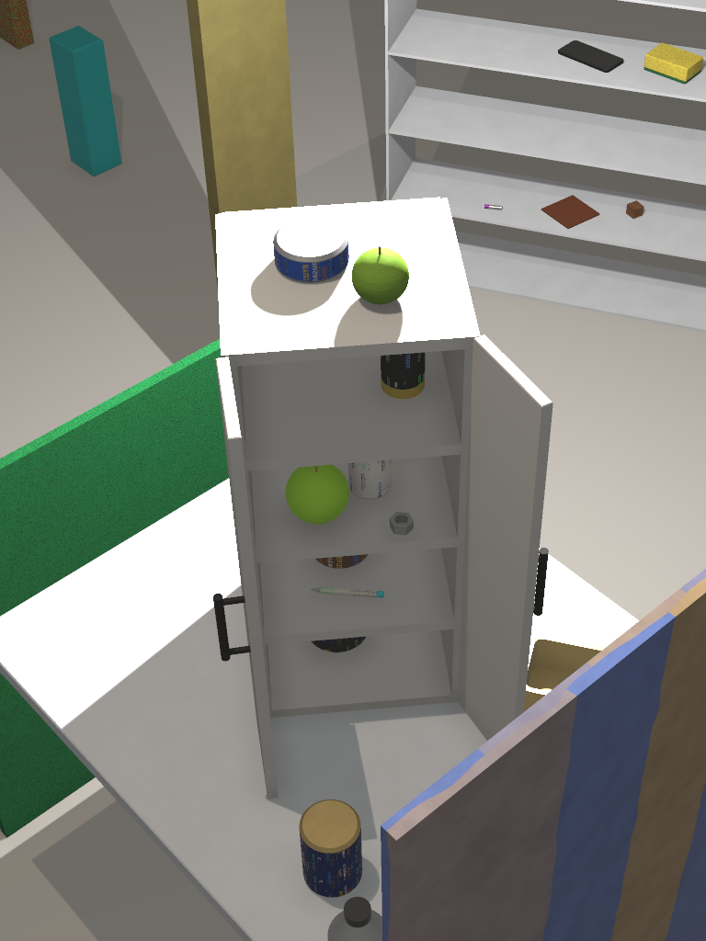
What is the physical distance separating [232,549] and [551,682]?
529 mm

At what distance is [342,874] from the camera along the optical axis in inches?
70.37

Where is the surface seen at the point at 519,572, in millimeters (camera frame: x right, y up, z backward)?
(191, -116, -1696)

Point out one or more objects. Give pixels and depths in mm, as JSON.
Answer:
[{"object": "nut", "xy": [401, 519], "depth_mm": 1822}]

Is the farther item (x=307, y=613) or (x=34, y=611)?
(x=34, y=611)

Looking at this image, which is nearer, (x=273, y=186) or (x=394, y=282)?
(x=394, y=282)

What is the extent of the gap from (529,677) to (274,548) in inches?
18.33

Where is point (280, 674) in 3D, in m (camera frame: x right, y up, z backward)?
(-0.100, -0.284, -2.054)

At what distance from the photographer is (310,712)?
2.022 m

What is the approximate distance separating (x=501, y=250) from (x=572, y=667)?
6.765 ft

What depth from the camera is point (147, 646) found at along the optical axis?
211.7cm

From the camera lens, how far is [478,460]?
1687 millimetres

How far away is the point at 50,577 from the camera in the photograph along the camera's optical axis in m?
2.387

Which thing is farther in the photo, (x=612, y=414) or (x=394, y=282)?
(x=612, y=414)

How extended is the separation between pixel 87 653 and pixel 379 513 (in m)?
0.535

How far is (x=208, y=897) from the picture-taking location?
184.8cm

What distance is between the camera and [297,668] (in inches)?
81.16

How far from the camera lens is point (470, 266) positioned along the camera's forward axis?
3877mm
